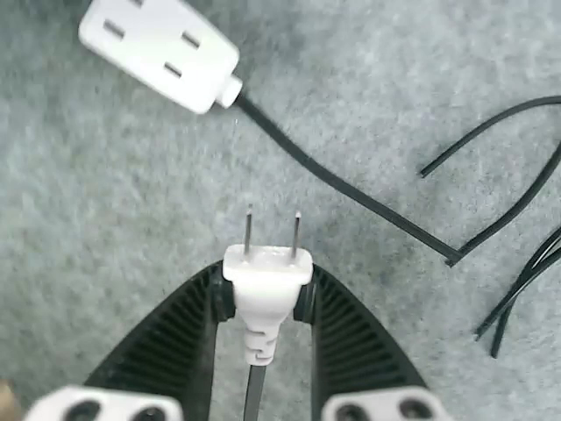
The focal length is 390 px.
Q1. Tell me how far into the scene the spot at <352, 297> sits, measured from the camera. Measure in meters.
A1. 0.110 meters.

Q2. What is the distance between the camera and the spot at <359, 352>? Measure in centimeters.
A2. 9.1 centimeters.

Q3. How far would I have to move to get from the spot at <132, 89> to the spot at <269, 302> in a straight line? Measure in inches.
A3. 4.1 inches.

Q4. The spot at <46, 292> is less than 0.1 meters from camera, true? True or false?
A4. False.

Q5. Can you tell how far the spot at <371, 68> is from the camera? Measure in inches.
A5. 7.0 inches.

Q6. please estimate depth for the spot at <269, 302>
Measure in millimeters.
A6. 118 millimeters.

